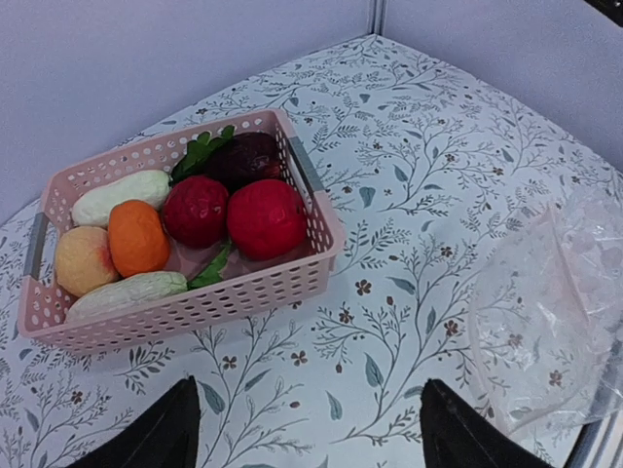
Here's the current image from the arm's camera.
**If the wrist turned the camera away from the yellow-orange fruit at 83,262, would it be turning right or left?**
right

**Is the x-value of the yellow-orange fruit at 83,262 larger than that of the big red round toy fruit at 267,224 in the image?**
no

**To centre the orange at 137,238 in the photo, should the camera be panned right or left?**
left

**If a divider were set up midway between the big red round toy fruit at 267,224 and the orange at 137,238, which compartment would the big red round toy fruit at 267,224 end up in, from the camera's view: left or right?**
right

